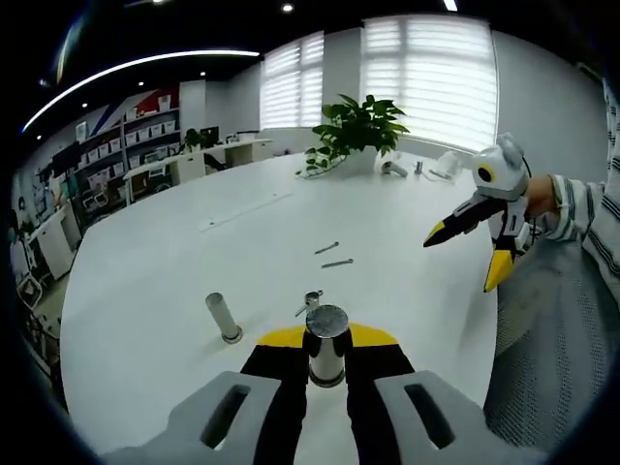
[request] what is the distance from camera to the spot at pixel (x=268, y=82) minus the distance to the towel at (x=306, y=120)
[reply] I can't see the towel here.
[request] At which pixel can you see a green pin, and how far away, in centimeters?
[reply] This image doesn't seem to have a green pin in it.
